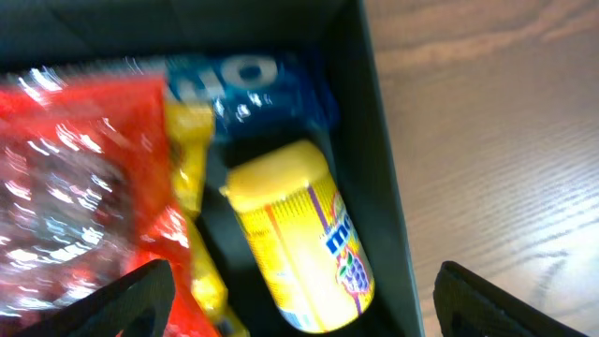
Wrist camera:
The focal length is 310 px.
- Should a person facing the camera turn left to look at the container seen at [54, 31]?
- no
- To move the container seen at [54, 31] farther from the middle of the picture, which way would it have to go, left or right?
- left
